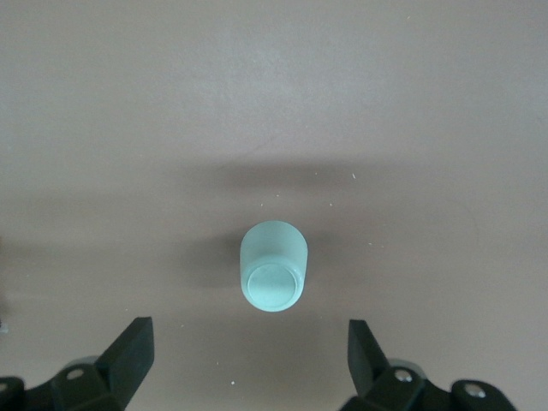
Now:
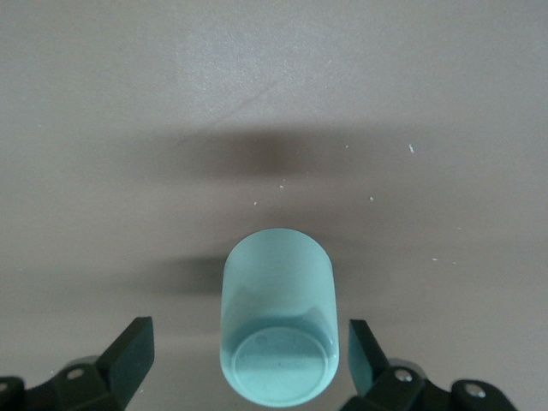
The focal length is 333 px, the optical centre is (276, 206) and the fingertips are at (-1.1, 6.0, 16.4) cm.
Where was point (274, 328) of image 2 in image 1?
[270, 264]
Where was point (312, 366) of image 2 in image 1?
[288, 288]
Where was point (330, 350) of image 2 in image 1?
[299, 281]
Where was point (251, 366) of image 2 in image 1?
[258, 285]
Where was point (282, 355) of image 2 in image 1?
[273, 281]
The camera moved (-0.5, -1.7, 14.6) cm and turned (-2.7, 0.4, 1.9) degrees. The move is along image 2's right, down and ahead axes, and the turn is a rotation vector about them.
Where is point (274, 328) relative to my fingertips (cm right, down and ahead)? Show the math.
In image 1: (270, 264)
Lens distortion: small
Corrected for the turn = (270, 264) rotated by (2.7, -0.4, -1.9) degrees = (269, 248)
Shift in y = 248 − 328 = -80 px
Pixels from centre = 248 − 206 = 42 px
Depth = (focal length × move down − pixels from centre × move ahead) / shift = (333 × (-1.7) − 42 × 14.6) / (-80) = (-566.1 − 613.2) / (-80) = -1179.3 / (-80) = 14.7 cm
Right of the camera = (x − centre x) × depth / focal length = (274 − 276) × 14.7 / 333 = -0.1 cm
Down from the camera = (y − centre y) × depth / focal length = (328 − 206) × 14.7 / 333 = 5.4 cm
From the fingertips = (right, down, depth) − fingertips = (-0.1, 5.4, 14.7) − (-1.1, 6.0, 16.4) = (1.0, -0.6, -1.7) cm
Would closing now pinch that exact spot? yes
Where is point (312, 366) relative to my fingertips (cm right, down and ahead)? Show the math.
In image 1: (288, 288)
Lens distortion: small
Corrected for the turn = (288, 288) rotated by (2.7, -0.4, -1.9) degrees = (288, 271)
Shift in y = 271 − 366 = -95 px
Pixels from centre = 271 − 206 = 65 px
Depth = (focal length × move down − pixels from centre × move ahead) / shift = (333 × (-1.7) − 65 × 14.6) / (-95) = (-566.1 − 949) / (-95) = -1515.1 / (-95) = 15.9 cm
Right of the camera = (x − centre x) × depth / focal length = (312 − 276) × 15.9 / 333 = 1.7 cm
Down from the camera = (y − centre y) × depth / focal length = (366 − 206) × 15.9 / 333 = 7.6 cm
From the fingertips = (right, down, depth) − fingertips = (1.7, 7.6, 15.9) − (-1.1, 6.0, 16.4) = (2.8, 1.6, -0.5) cm
Would closing now pinch that exact spot? maybe
